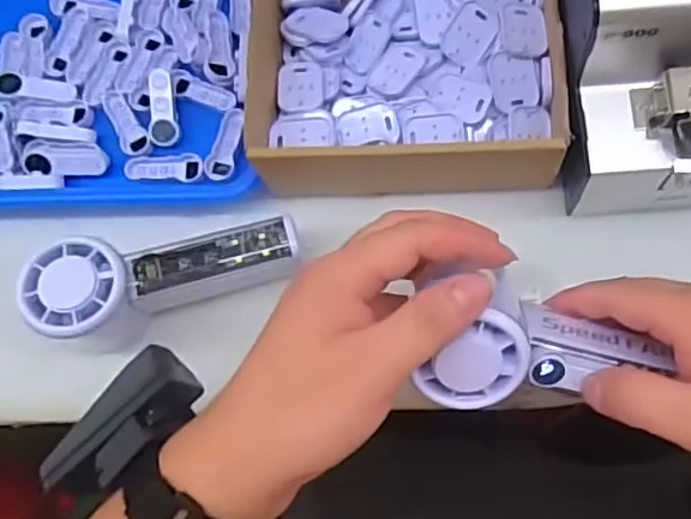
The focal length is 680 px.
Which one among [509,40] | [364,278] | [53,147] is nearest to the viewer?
[364,278]

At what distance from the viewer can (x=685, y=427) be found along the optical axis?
0.274m

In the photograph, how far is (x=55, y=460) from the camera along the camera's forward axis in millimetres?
320

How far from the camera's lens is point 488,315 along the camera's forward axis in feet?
0.963

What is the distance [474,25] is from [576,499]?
359 millimetres

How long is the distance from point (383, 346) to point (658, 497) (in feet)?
1.117

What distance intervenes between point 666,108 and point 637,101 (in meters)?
0.024

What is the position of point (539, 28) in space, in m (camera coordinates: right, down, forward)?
(0.125, -0.149, 0.419)

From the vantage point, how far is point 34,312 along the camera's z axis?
39.5cm

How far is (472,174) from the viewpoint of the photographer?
0.432 m

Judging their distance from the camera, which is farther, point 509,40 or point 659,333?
point 509,40

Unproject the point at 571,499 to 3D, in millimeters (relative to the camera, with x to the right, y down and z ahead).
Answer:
(175, 185, 508)

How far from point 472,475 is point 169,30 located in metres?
0.395

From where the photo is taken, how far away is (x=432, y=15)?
1.444 feet

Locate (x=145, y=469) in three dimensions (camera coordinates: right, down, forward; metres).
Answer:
(-0.081, 0.087, 0.299)

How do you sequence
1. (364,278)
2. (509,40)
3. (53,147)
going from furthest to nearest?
(53,147) → (509,40) → (364,278)

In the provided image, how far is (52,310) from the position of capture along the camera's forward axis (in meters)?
0.398

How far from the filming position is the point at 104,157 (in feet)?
1.551

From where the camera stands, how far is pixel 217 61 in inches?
18.65

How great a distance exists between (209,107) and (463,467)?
326 millimetres

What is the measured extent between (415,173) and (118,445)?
232mm

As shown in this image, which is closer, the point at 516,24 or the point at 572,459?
the point at 516,24

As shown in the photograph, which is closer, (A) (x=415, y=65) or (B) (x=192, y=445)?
(B) (x=192, y=445)
